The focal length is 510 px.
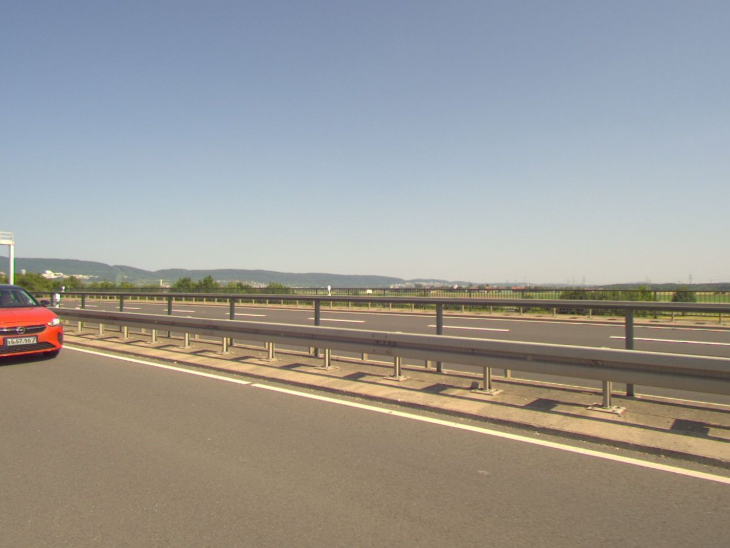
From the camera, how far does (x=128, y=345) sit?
11.1 metres

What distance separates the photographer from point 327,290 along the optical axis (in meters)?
27.5

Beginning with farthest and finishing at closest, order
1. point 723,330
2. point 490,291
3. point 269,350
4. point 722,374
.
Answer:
point 490,291
point 723,330
point 269,350
point 722,374

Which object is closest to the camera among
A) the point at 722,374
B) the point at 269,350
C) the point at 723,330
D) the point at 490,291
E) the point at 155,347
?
the point at 722,374

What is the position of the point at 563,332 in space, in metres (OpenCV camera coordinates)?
(6.10, 1.76, 15.85)

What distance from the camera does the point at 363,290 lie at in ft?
89.4

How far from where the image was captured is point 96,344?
11451 mm

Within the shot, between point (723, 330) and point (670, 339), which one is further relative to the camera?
point (723, 330)

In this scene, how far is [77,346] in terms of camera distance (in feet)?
37.9

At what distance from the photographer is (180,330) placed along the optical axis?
974cm

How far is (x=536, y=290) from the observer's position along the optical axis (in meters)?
21.4

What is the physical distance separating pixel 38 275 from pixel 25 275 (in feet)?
6.78

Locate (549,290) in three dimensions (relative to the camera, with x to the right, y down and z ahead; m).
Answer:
(7.57, 0.68, 21.02)

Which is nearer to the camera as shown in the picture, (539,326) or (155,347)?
(155,347)

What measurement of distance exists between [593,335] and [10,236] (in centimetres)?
6915

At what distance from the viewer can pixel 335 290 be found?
28.6 m

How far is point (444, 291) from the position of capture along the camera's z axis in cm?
2420

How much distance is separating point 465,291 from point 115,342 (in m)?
15.5

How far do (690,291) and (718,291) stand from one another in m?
0.79

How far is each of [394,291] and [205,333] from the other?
17481 mm

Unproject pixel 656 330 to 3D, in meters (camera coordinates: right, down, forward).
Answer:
(9.09, 1.70, 16.07)

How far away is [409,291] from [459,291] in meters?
2.78
